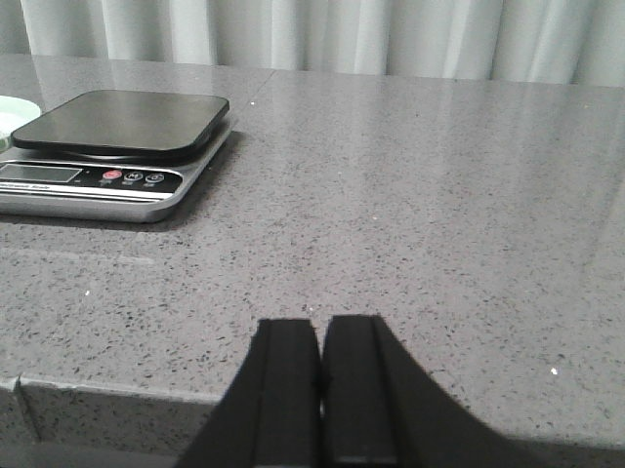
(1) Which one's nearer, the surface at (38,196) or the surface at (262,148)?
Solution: surface at (38,196)
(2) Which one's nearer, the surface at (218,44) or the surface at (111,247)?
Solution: surface at (111,247)
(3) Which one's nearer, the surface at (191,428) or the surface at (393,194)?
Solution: surface at (191,428)
